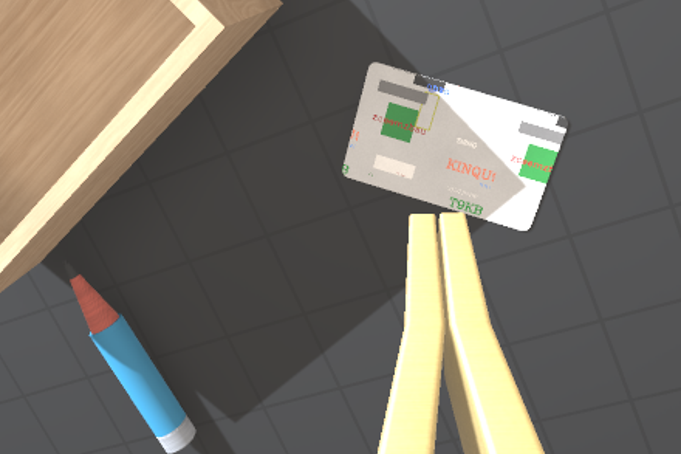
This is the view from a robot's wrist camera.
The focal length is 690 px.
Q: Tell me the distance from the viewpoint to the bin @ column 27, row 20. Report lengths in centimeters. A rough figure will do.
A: 31
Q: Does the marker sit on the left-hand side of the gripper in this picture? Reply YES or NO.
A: YES.
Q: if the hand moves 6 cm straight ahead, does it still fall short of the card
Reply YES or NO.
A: YES.
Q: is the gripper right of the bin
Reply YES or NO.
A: YES.
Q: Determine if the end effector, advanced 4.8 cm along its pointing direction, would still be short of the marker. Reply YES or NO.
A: YES.
